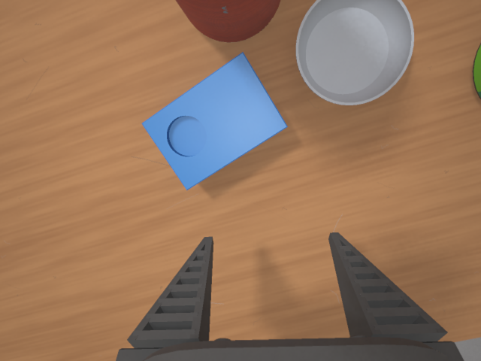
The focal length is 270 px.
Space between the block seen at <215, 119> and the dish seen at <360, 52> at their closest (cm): 1.9
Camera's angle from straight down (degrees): 12
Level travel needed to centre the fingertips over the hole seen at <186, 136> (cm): 6.0
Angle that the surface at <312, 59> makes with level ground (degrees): 0
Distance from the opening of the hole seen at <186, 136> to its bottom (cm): 0.4
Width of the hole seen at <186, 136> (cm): 2.0
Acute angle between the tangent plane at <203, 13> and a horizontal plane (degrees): 90
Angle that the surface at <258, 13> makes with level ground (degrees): 90
